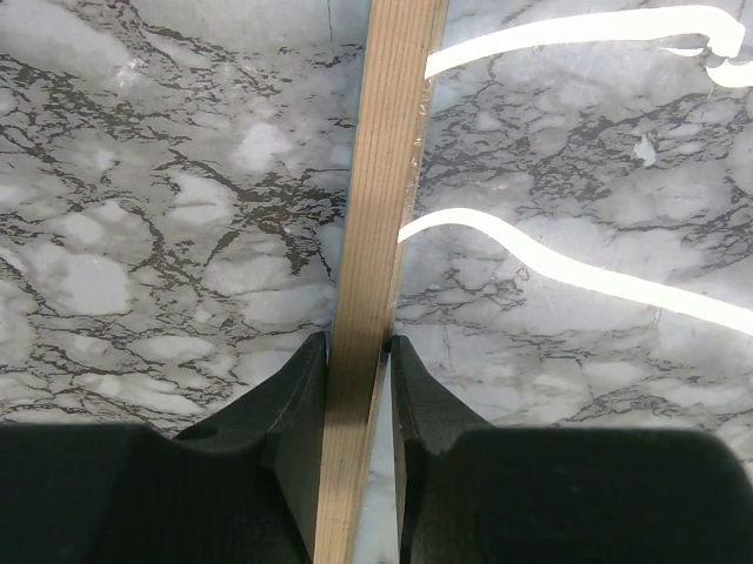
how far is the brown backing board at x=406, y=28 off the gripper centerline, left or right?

right: 0.5 inches

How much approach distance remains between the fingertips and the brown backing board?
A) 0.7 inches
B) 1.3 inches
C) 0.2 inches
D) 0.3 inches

B

